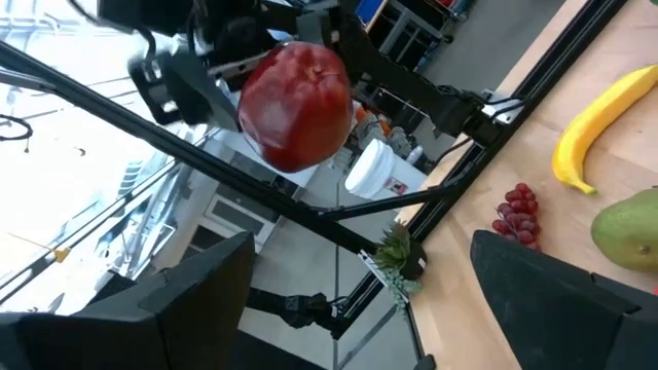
Tell me the along-axis distance from the gripper's tips to the pear. [centimetres] Answer in a sentence.

Along the gripper's pointing direction, the pear lies ahead of the fingertips by 18.8 centimeters.

Does the end effector have to travel left to line up with the pear?

no

